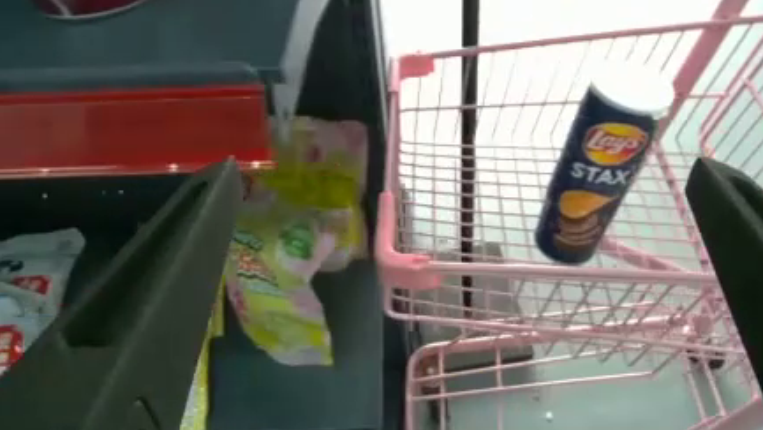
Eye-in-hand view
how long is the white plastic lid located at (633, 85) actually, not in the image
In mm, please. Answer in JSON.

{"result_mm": 63}

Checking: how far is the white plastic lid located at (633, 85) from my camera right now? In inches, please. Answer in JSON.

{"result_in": 18.1}

